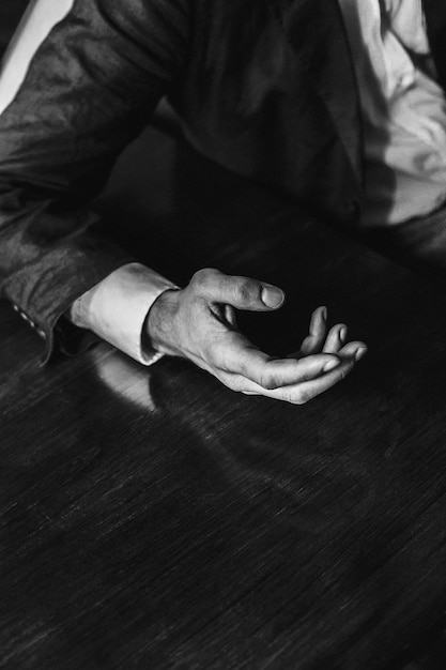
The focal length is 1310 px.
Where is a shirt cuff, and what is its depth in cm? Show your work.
Position in the image: (122, 308)
Edges: (107, 340), (142, 265)
Apparent span = √((142 − 107)² + (340 − 265)²) = 83 px
Real span ≈ 7.2 cm
Distance = focal length × real span / apparent span = 1310 × 7.2 / 83 = 113.6 cm
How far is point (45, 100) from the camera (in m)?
1.180
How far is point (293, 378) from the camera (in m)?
0.997
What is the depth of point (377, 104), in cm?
128.5
